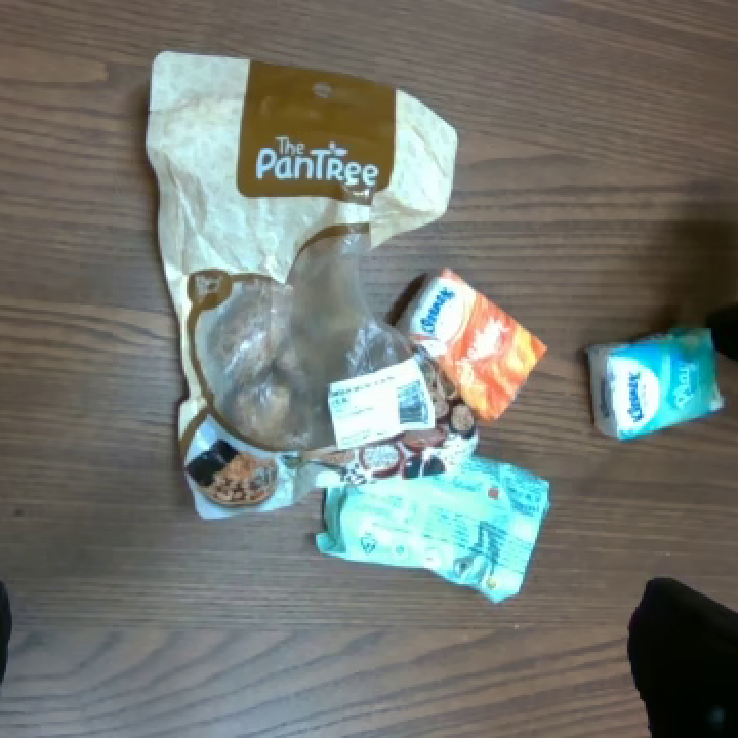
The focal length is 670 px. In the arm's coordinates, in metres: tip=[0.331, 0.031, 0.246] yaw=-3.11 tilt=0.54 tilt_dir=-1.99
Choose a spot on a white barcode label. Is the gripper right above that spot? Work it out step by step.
White barcode label: pixel (380, 402)
Where the gripper would land: (188, 452)
Error right in the image ~ 0.085 m
Error up in the image ~ 0.025 m
Image right, in the arm's axes = (cos(yaw), sin(yaw)) = (cos(-3.11), sin(-3.11)) = (-1.000, -0.032)
Image up, in the arm's axes = (-sin(yaw), cos(yaw)) = (0.032, -1.000)
Move = error right * image right + error up * image up = 0.085 * (-1.000, -0.032) + 0.025 * (0.032, -1.000) = (-0.084, -0.028) m
Goal = tip + move = (0.331, 0.031) + (-0.084, -0.028) = (0.247, 0.003) m
Length of the move = sqrt((-0.084)**2 + (-0.028)**2) = 0.089 m
Lined up (within 0.02 m)? 0.089 >= 0.02, so no
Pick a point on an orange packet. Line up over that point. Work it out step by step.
Orange packet: pixel (484, 349)
Where the gripper would land: (188, 452)
Error right in the image ~ 0.152 m
Error up in the image ~ 0.053 m
Image right, in the arm's axes = (cos(yaw), sin(yaw)) = (cos(-3.11), sin(-3.11)) = (-1.000, -0.032)
Image up, in the arm's axes = (-sin(yaw), cos(yaw)) = (0.032, -1.000)
Move = error right * image right + error up * image up = 0.152 * (-1.000, -0.032) + 0.053 * (0.032, -1.000) = (-0.150, -0.058) m
Goal = tip + move = (0.331, 0.031) + (-0.150, -0.058) = (0.181, -0.027) m
Length of the move = sqrt((-0.150)**2 + (-0.058)**2) = 0.161 m
Lined up to begin with (within 0.02 m)? 0.161 >= 0.02, so no
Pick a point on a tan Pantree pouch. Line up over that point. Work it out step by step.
Tan Pantree pouch: pixel (302, 156)
Where the gripper would land: (188, 452)
Error right in the image ~ 0.043 m
Error up in the image ~ 0.132 m
Image right, in the arm's axes = (cos(yaw), sin(yaw)) = (cos(-3.11), sin(-3.11)) = (-1.000, -0.032)
Image up, in the arm's axes = (-sin(yaw), cos(yaw)) = (0.032, -1.000)
Move = error right * image right + error up * image up = 0.043 * (-1.000, -0.032) + 0.132 * (0.032, -1.000) = (-0.039, -0.133) m
Goal = tip + move = (0.331, 0.031) + (-0.039, -0.133) = (0.292, -0.102) m
Length of the move = sqrt((-0.039)**2 + (-0.133)**2) = 0.139 m
Lined up to begin with (within 0.02 m)? 0.139 >= 0.02, so no
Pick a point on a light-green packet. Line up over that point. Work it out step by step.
Light-green packet: pixel (447, 523)
Where the gripper would land: (188, 452)
Error right in the image ~ 0.132 m
Error up in the image ~ -0.038 m
Image right, in the arm's axes = (cos(yaw), sin(yaw)) = (cos(-3.11), sin(-3.11)) = (-1.000, -0.032)
Image up, in the arm's axes = (-sin(yaw), cos(yaw)) = (0.032, -1.000)
Move = error right * image right + error up * image up = 0.132 * (-1.000, -0.032) + (-0.038) * (0.032, -1.000) = (-0.133, 0.034) m
Goal = tip + move = (0.331, 0.031) + (-0.133, 0.034) = (0.198, 0.065) m
Length of the move = sqrt((-0.133)**2 + 0.034**2) = 0.137 m
Lined up to begin with (within 0.02 m)? 0.137 >= 0.02, so no
